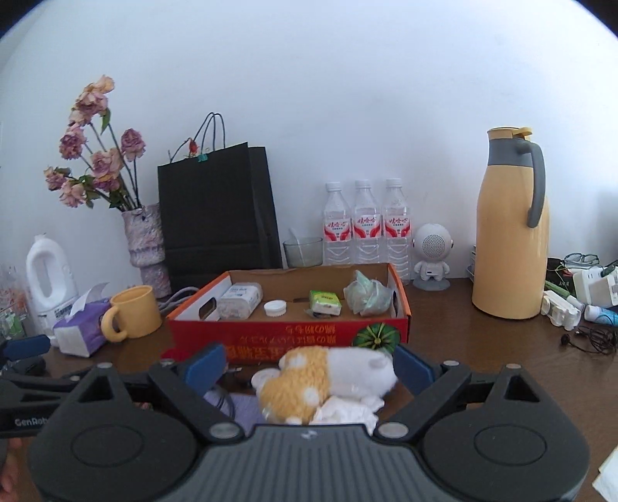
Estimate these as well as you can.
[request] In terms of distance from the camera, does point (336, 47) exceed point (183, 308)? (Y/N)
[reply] Y
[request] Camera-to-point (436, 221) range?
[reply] 58.9 cm
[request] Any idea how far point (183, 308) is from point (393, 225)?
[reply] 42.0 cm
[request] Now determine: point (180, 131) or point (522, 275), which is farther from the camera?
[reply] Point (180, 131)
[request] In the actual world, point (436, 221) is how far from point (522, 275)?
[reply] 25.9 cm
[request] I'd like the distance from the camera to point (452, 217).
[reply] 57.8 cm
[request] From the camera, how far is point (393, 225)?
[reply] 55.8 cm
